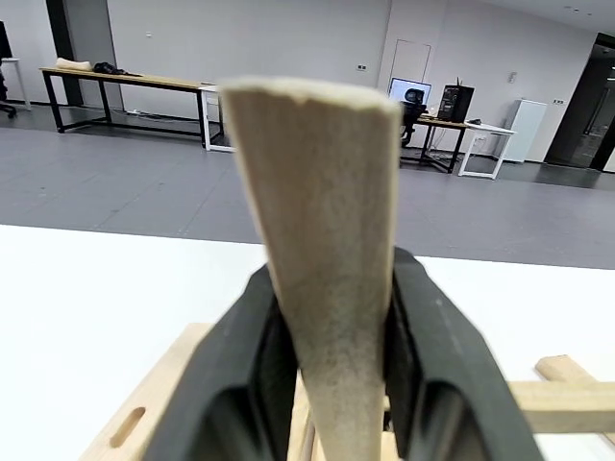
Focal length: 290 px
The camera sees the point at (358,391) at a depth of 7.5 centimeters.
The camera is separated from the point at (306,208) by 5.2 centimeters.
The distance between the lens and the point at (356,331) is 6.3 centimeters.
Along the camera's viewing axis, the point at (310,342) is 6.6 centimeters out.
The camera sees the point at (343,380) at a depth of 7.3 centimeters.
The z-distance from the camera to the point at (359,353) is 6.7 centimeters.
